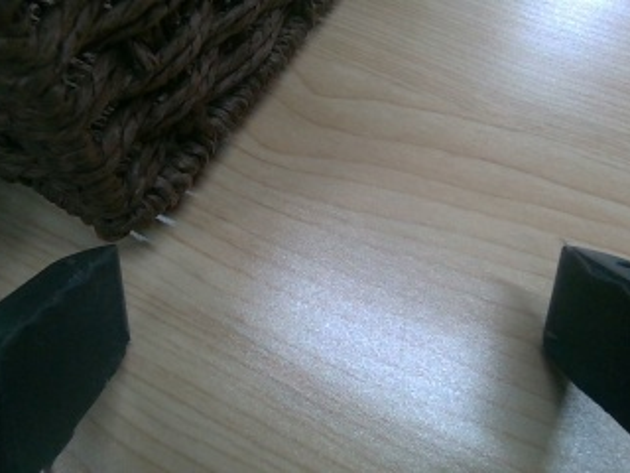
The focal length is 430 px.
Depth estimate for point (150, 123), please. (Unit: m)
0.087 meters
Determine the distance from point (180, 267) to point (621, 288). (Unit: m)
0.088 meters
Give me the depth of point (621, 288). (Unit: m)
0.069 meters
